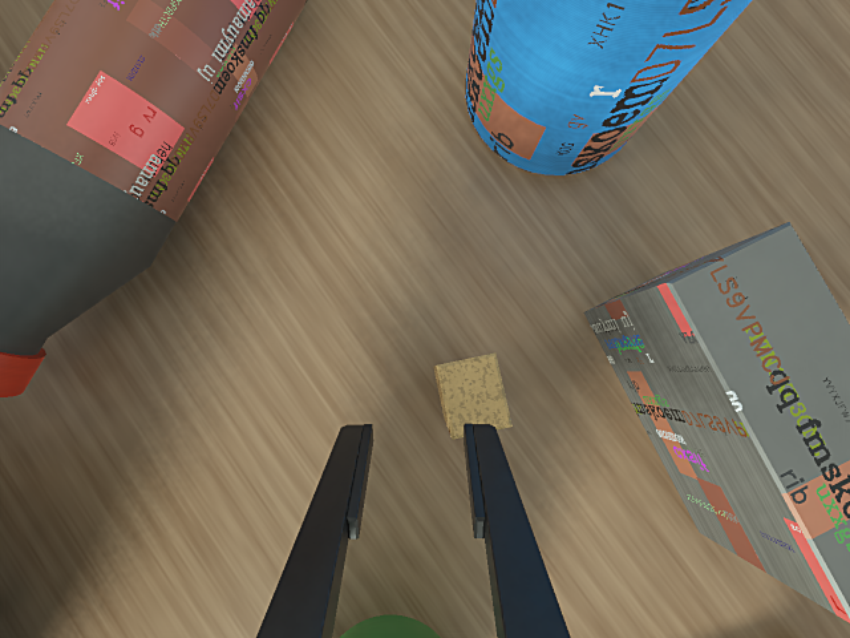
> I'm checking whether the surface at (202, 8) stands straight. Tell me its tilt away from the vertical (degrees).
~46 deg
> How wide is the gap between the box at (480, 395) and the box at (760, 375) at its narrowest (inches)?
~1.7 inches
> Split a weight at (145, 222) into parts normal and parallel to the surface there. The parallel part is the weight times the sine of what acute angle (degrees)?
~80 deg
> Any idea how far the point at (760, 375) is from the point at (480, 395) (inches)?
~2.5 inches
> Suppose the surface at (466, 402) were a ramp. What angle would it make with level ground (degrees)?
~0 deg
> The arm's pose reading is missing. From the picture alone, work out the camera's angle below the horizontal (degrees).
~84 deg
